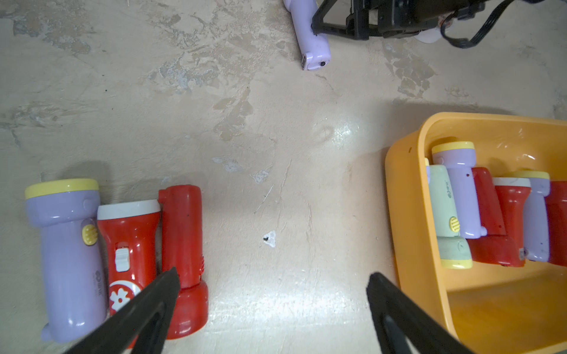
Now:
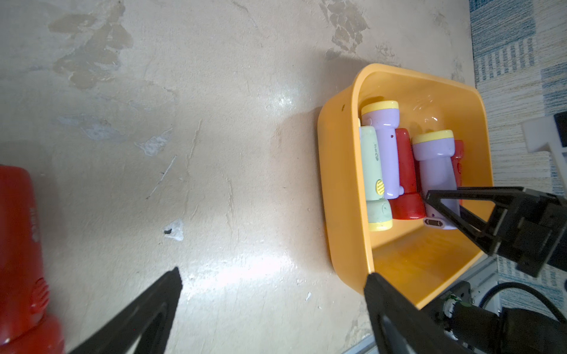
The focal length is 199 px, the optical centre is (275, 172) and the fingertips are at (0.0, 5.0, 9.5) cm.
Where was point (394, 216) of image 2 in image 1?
[474, 257]
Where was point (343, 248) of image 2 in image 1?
[414, 280]
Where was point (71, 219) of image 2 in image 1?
[213, 221]
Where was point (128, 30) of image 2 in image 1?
[251, 103]
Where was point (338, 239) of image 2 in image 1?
[407, 272]
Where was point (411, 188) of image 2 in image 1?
[497, 230]
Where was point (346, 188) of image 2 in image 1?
[415, 221]
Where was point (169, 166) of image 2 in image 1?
[269, 191]
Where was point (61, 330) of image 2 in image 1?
[207, 291]
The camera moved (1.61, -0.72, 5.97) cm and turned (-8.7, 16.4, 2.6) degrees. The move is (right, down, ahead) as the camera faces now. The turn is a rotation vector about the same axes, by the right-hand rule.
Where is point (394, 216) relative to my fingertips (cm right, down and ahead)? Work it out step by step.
Same point in image 1: (474, 257)
Lens distortion: small, but non-square pixels can throw off triangulation
Estimated depth ≈ 27.9 cm
Right of the camera ≈ 16.7 cm
Down from the camera ≈ 5.9 cm
Offset = (right, down, depth) − fingertips = (16.7, 5.9, 27.9) − (0.0, 5.0, 9.5) = (16.7, 0.9, 18.4) cm
Between the fingers? no
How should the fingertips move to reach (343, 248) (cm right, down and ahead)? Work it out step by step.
Same point in image 1: (414, 280)
Lens distortion: small, but non-square pixels can throw off triangulation
Estimated depth ≈ 21.1 cm
Right of the camera ≈ 7.3 cm
Down from the camera ≈ 7.6 cm
Offset = (right, down, depth) − fingertips = (7.3, 7.6, 21.1) − (0.0, 5.0, 9.5) = (7.3, 2.6, 11.6) cm
Between the fingers? no
